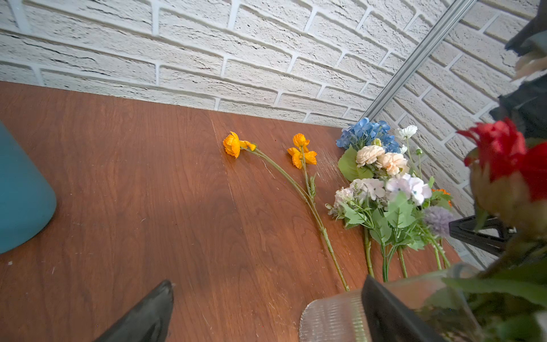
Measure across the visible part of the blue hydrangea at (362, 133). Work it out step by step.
True size ≈ 14.8 cm
Opposite edges: (342, 132), (393, 136)
Size in the image = sqrt((393 - 342)^2 + (136 - 132)^2) = 51 px
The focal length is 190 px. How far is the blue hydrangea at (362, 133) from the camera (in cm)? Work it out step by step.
Depth = focal length * true size / size in the image = 190 * 14.8 / 51 = 55.1 cm
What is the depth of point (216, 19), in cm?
37.3
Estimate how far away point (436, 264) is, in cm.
45.5
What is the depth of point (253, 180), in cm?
39.5
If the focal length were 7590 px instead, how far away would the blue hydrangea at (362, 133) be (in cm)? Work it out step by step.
Depth = focal length * true size / size in the image = 7590 * 14.8 / 51 = 2202.6 cm
